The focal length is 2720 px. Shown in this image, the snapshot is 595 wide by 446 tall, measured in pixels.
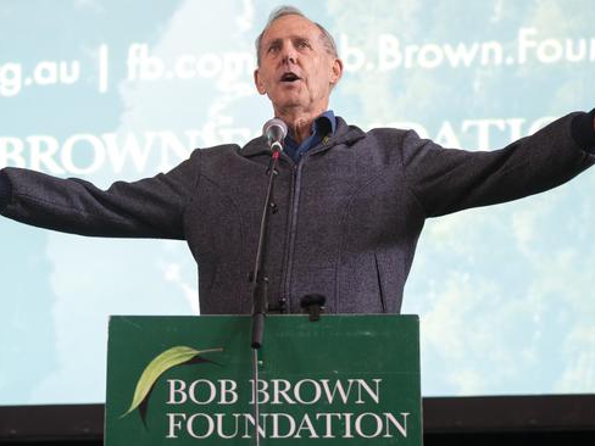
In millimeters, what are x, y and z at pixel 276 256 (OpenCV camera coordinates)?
(-42, 66, 5336)

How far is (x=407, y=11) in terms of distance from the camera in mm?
8706

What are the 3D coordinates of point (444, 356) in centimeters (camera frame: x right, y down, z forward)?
(44, 40, 818)

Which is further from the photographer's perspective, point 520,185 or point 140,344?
point 520,185

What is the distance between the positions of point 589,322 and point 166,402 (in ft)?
13.1

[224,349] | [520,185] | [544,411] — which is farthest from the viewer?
[544,411]

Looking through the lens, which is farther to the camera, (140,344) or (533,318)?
(533,318)

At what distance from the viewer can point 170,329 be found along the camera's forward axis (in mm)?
4350

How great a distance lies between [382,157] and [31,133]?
3277 mm

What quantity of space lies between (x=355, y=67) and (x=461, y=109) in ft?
1.28

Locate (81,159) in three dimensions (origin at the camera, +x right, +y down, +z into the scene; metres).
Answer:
(-0.69, -0.20, 8.67)

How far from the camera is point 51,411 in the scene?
832 cm

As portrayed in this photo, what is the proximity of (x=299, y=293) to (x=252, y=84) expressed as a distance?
11.5ft

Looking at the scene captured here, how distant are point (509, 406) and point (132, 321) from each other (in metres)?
3.86

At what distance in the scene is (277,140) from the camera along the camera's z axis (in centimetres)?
507

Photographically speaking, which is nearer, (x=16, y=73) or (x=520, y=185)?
(x=520, y=185)

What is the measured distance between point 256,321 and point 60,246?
4.39 m

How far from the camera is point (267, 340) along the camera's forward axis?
431 cm

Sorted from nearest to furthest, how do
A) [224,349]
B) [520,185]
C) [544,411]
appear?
[224,349], [520,185], [544,411]

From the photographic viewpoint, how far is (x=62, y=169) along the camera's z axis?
340 inches

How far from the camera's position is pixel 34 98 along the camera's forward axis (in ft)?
29.0

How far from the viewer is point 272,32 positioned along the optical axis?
6015 mm

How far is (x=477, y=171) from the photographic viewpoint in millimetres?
5331
